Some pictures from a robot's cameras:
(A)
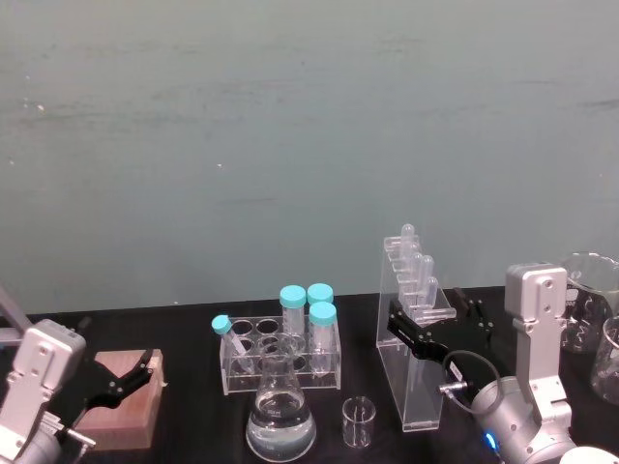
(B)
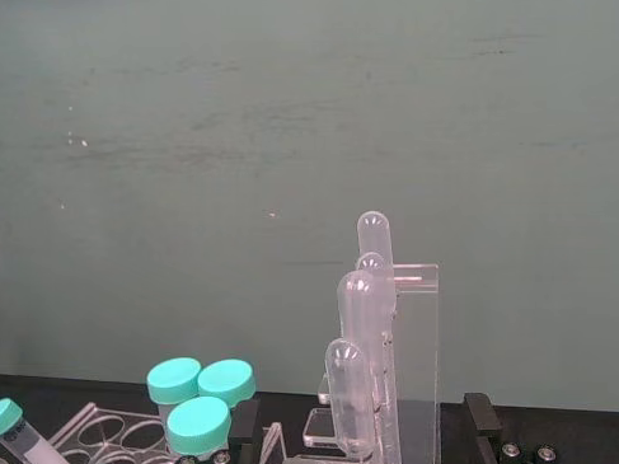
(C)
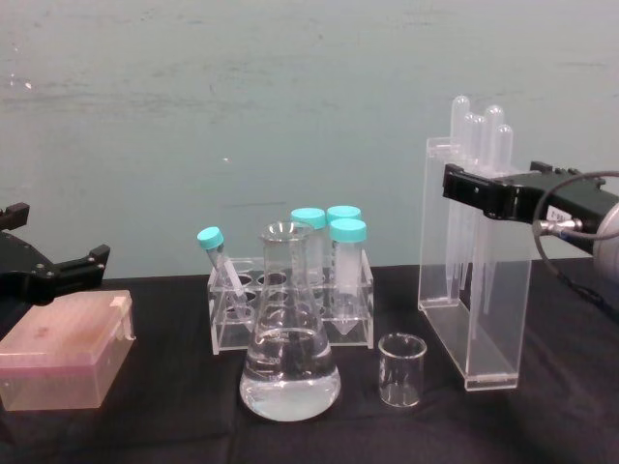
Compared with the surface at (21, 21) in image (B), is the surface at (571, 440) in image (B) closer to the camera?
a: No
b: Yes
b
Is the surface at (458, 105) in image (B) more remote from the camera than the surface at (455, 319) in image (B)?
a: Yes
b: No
b
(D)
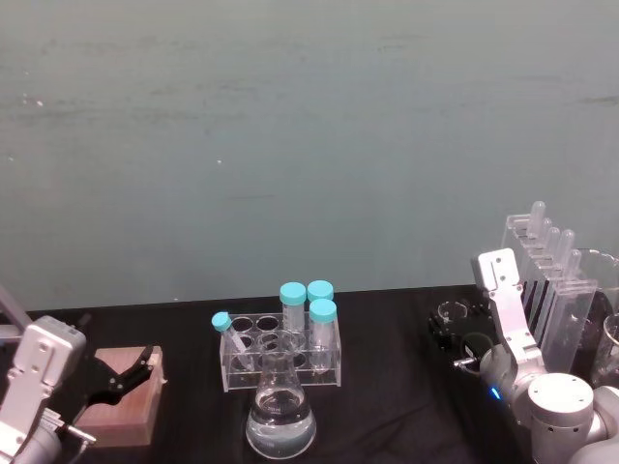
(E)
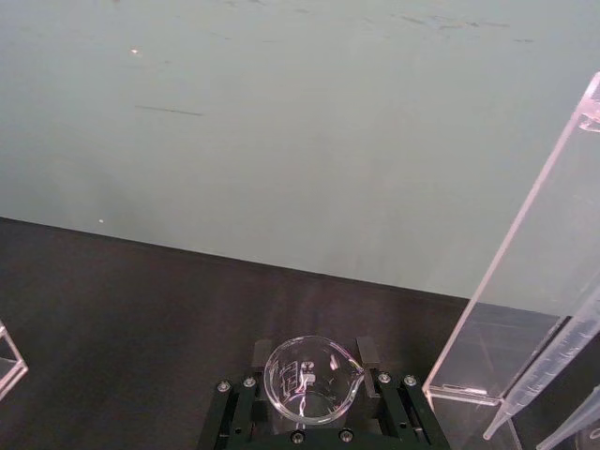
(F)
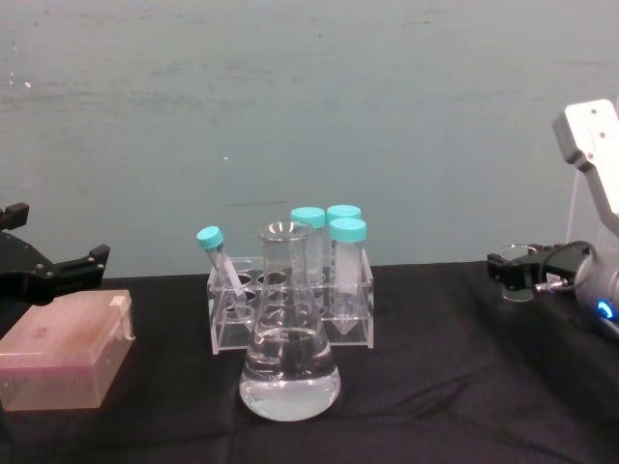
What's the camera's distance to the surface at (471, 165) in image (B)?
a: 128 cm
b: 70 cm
b
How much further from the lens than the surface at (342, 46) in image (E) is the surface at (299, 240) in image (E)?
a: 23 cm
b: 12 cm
a
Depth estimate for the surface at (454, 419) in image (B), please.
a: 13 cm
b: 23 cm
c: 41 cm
c
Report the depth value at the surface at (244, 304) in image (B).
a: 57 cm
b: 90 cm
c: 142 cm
b
